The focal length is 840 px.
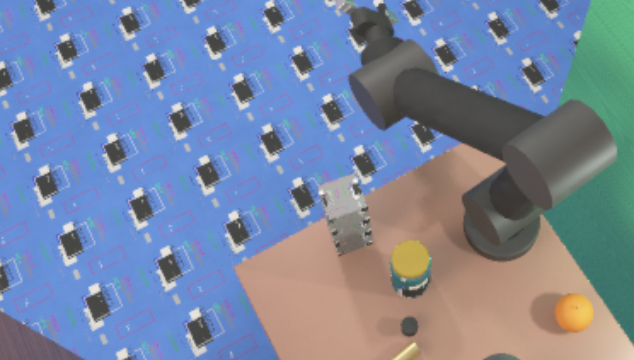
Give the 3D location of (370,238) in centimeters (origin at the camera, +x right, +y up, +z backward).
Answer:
(9.6, -10.2, -150.4)

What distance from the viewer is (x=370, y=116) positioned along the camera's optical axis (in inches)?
54.17

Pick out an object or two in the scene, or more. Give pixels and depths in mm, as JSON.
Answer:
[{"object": "box", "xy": [346, 214], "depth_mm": 1366}]

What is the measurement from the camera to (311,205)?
2.34m

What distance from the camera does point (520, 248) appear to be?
146.4cm

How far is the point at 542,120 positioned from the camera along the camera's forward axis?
1090 mm

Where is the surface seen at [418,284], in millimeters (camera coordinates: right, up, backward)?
(169, -172, -1409)

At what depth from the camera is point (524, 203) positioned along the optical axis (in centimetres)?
123.7

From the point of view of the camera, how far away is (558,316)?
140.6 cm

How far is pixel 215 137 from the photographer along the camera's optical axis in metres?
2.45

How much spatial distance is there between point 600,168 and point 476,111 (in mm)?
195

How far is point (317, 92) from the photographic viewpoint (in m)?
2.48

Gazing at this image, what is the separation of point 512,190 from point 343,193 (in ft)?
0.94
